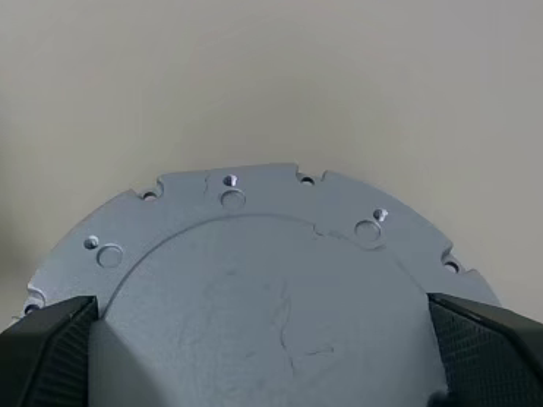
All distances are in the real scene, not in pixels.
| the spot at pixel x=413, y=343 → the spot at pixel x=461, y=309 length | 9 millimetres |
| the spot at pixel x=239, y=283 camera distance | 96 millimetres |
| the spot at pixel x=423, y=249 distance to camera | 109 millimetres |
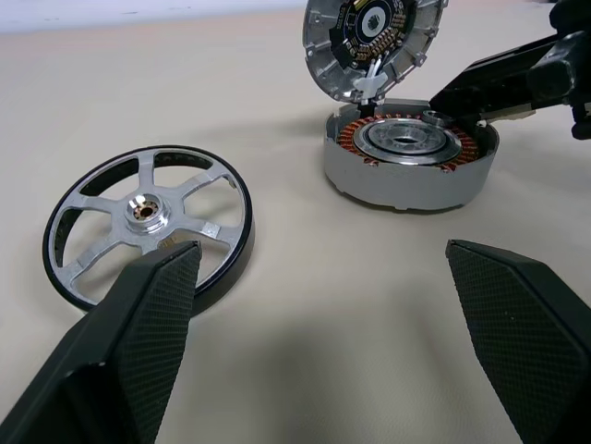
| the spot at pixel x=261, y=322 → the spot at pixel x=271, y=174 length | 107 millimetres |
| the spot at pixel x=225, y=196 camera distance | 203 millimetres |
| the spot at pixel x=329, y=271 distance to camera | 159 millimetres |
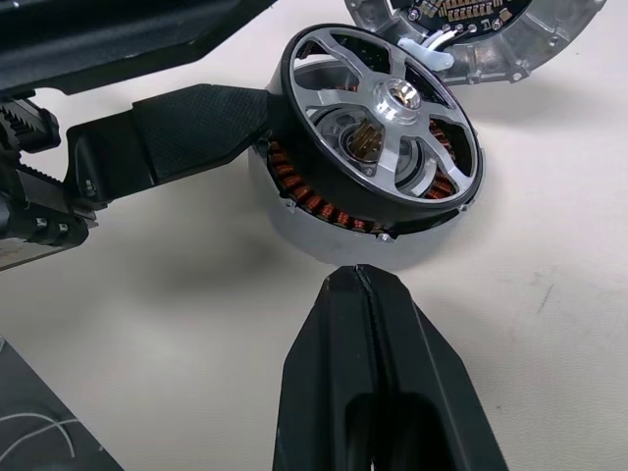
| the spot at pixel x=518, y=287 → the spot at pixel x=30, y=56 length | 157 millimetres |
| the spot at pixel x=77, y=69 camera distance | 75 millimetres |
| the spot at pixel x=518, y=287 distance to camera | 143 millimetres |
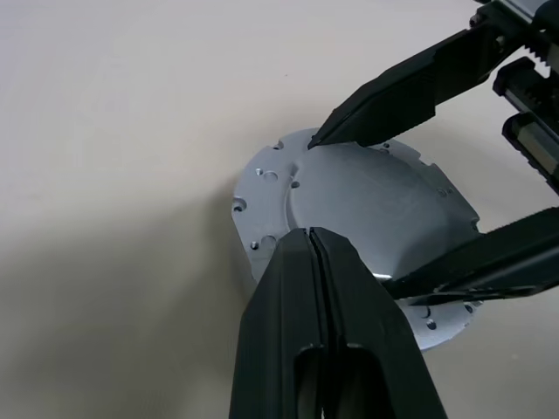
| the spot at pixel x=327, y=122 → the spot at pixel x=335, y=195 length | 32 millimetres |
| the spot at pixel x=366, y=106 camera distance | 124 millimetres |
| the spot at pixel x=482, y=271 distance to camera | 86 millimetres |
